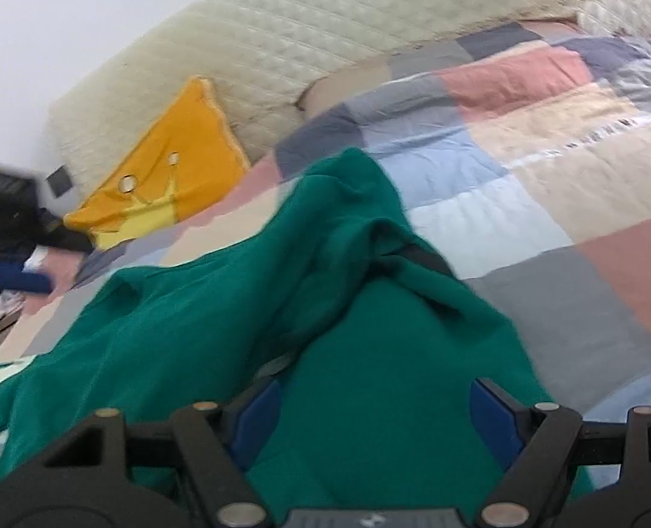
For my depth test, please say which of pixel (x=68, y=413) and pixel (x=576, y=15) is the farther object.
pixel (x=576, y=15)
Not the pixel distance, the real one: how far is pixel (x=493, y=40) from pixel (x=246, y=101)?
24.3 in
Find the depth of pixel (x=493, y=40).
33.1 in
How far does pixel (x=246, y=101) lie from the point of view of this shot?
43.0 in
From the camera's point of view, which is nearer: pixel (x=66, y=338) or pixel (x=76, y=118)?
pixel (x=66, y=338)
